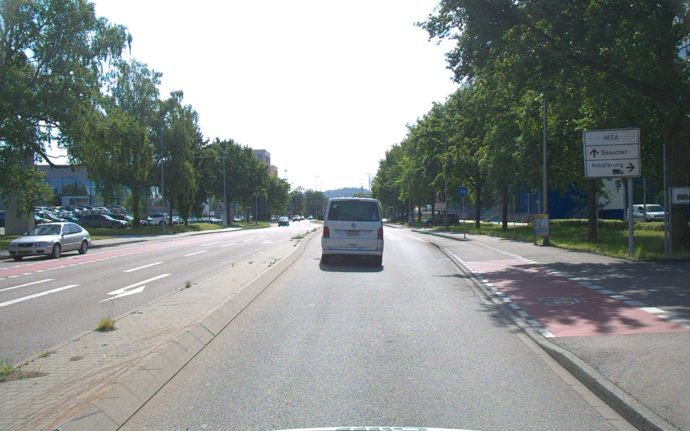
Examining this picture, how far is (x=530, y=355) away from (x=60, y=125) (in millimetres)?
34458

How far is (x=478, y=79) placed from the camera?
21.0m

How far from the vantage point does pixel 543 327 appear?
8043mm

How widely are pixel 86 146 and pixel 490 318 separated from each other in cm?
3364

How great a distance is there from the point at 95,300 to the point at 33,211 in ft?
108

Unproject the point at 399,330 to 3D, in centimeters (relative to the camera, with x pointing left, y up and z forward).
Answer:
(-66, -153, 788)

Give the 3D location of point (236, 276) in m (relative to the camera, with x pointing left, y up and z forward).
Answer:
(2.46, -1.32, 12.48)

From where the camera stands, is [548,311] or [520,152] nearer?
[548,311]

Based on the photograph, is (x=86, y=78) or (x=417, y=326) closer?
(x=417, y=326)

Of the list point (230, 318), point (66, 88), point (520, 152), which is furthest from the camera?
point (66, 88)

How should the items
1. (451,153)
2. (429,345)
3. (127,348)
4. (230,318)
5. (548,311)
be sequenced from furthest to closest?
(451,153) → (548,311) → (230,318) → (429,345) → (127,348)

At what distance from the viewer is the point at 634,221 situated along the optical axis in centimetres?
4783

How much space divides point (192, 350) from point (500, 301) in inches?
244

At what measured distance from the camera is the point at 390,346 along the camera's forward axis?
22.5 feet

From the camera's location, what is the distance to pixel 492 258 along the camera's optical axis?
19.6m

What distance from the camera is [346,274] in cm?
1485

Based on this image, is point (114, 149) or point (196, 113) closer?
point (114, 149)

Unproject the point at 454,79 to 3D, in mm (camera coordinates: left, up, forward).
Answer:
(-3782, 4580, 21102)

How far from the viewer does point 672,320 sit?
7.97 m

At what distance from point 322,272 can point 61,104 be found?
25134mm

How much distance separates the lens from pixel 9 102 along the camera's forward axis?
118ft

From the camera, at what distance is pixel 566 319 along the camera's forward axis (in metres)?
8.48

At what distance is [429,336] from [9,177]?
37883 millimetres
